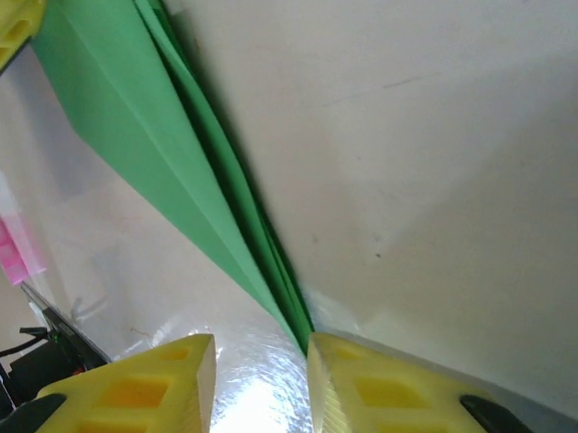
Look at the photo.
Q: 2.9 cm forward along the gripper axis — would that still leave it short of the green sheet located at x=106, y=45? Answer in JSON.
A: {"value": true}
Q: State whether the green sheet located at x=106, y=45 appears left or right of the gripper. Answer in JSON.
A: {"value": "left"}
